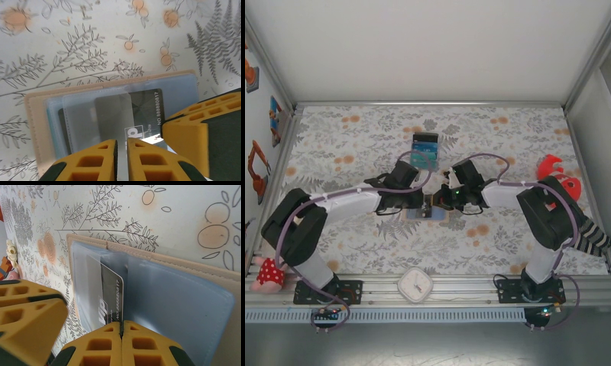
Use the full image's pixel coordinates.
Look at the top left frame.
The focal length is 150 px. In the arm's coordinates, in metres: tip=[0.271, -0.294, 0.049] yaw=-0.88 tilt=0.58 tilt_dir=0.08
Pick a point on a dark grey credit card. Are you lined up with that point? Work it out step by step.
Dark grey credit card: pixel (146, 106)
Spot straight below the gripper: (111, 136)
Offset right in the image ≈ 0.028 m
Offset up in the image ≈ 0.023 m
Image right, in the arm's axes = (cos(yaw), sin(yaw)) = (cos(-0.88), sin(-0.88)) = (0.637, -0.771)
Image up, in the arm's axes = (-sin(yaw), cos(yaw)) = (0.771, 0.637)
Move = offset right * image right + offset up * image up = 0.028 * (0.637, -0.771) + 0.023 * (0.771, 0.637) = (0.036, -0.007) m
Target = tip + move = (0.271, -0.294) + (0.036, -0.007) = (0.307, -0.301) m
Distance to move = sqrt(0.036^2 + (-0.007)^2) = 0.037 m
Lined up (within 0.02 m)? 0.037 >= 0.02, so no
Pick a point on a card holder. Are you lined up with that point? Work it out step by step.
Card holder: pixel (34, 124)
Spot straight below the gripper: (111, 136)
Offset right in the image ≈ -0.056 m
Offset up in the image ≈ 0.010 m
Image right, in the arm's axes = (cos(yaw), sin(yaw)) = (cos(-0.88), sin(-0.88)) = (0.637, -0.771)
Image up, in the arm's axes = (-sin(yaw), cos(yaw)) = (0.771, 0.637)
Move = offset right * image right + offset up * image up = -0.056 * (0.637, -0.771) + 0.010 * (0.771, 0.637) = (-0.028, 0.050) m
Target = tip + move = (0.271, -0.294) + (-0.028, 0.050) = (0.243, -0.244) m
Distance to move = sqrt((-0.028)^2 + 0.050^2) = 0.057 m
Lined up (within 0.02 m)? 0.057 >= 0.02, so no
